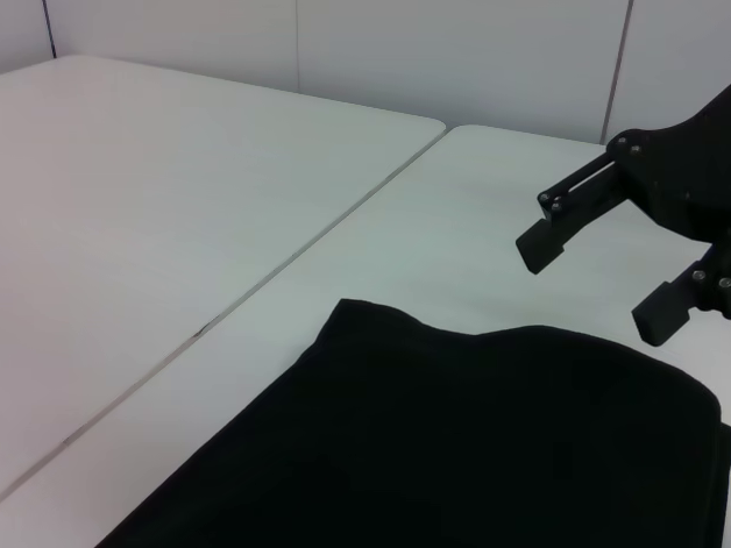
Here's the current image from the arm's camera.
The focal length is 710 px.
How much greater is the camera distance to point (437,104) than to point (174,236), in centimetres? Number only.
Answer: 28.1
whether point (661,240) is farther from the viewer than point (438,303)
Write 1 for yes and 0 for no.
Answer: 1
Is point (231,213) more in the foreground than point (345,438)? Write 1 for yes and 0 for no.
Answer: 0
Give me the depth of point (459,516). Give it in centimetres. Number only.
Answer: 32.2
